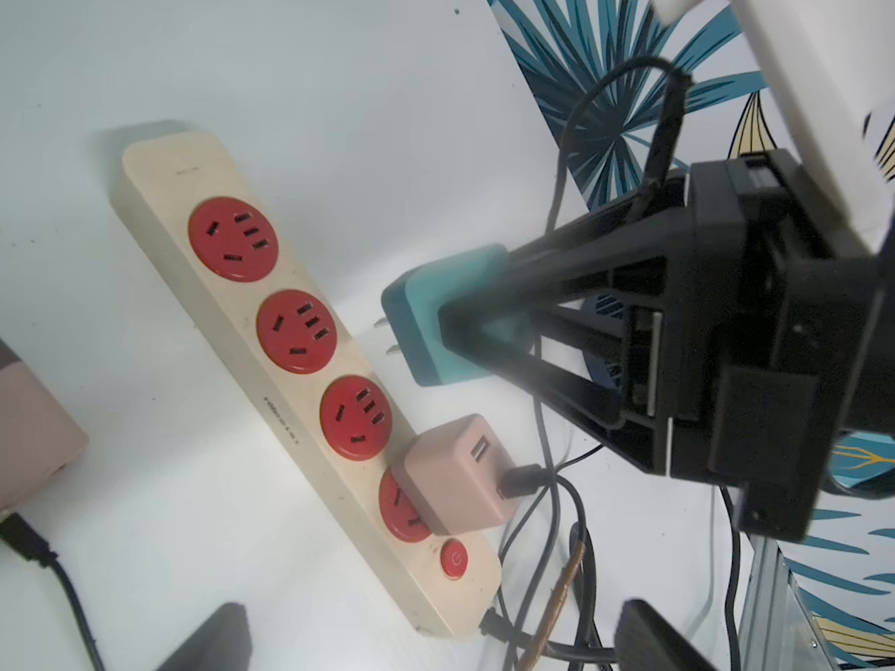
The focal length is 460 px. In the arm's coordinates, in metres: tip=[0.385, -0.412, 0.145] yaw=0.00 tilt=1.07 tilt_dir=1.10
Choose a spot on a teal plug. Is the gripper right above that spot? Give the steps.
Teal plug: at (416, 297)
Where the gripper would land: (234, 601)
Offset right in the picture ~ 0.016 m
Offset up in the picture ~ 0.093 m
Picture right, in the arm's axes = (cos(yaw), sin(yaw)) = (cos(0.00), sin(0.00)) = (1.000, 0.000)
Picture up, in the arm's axes = (-sin(yaw), cos(yaw)) = (0.000, 1.000)
Move = offset right * picture right + offset up * picture up = 0.016 * (1.000, 0.000) + 0.093 * (0.000, 1.000) = (0.016, 0.093) m
Target = tip + move = (0.385, -0.412) + (0.016, 0.093) = (0.401, -0.319) m
Distance to move = sqrt(0.016**2 + 0.093**2) = 0.094 m
Lined up (within 0.02 m)? 0.094 >= 0.02, so no
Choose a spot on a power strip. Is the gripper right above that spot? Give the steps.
Power strip: at (191, 212)
Where the gripper would land: (234, 601)
Offset right in the picture ~ -0.052 m
Offset up in the picture ~ 0.138 m
Picture right, in the arm's axes = (cos(yaw), sin(yaw)) = (cos(0.00), sin(0.00)) = (1.000, 0.000)
Picture up, in the arm's axes = (-sin(yaw), cos(yaw)) = (0.000, 1.000)
Move = offset right * picture right + offset up * picture up = -0.052 * (1.000, 0.000) + 0.138 * (0.000, 1.000) = (-0.052, 0.138) m
Target = tip + move = (0.385, -0.412) + (-0.052, 0.138) = (0.333, -0.274) m
Distance to move = sqrt((-0.052)**2 + 0.138**2) = 0.147 m
Lined up (within 0.02 m)? 0.147 >= 0.02, so no
